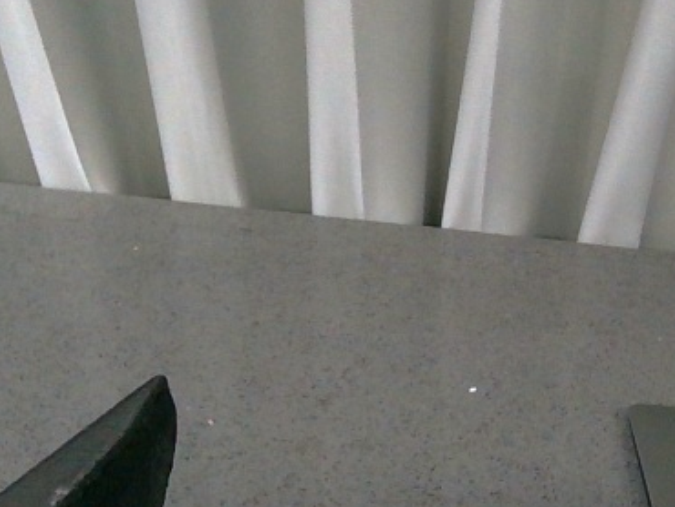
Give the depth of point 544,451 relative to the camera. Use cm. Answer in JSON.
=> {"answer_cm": 45.0}
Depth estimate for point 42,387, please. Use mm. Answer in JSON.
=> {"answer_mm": 511}
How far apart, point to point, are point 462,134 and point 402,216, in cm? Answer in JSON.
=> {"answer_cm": 10.7}
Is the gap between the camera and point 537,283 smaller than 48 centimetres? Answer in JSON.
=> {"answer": false}
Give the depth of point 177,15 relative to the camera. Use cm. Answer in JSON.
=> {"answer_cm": 61.8}
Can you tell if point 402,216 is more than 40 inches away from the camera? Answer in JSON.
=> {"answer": false}
